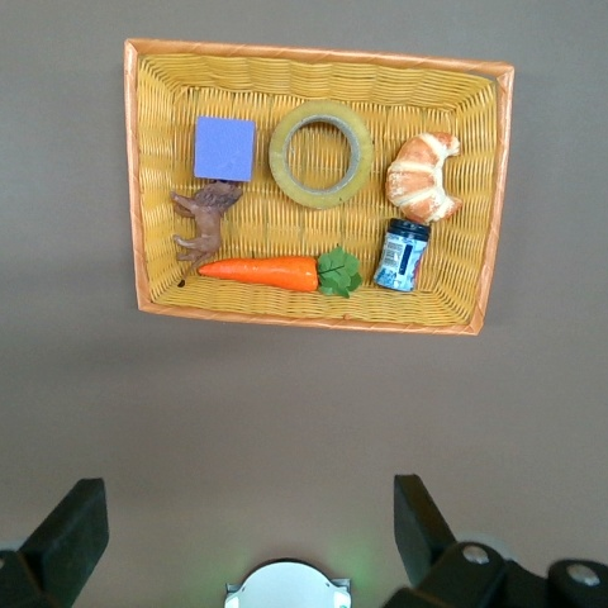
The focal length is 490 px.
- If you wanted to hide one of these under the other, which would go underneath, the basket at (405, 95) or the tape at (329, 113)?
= the tape
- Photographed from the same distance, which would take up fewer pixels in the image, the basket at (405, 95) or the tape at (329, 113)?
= the tape
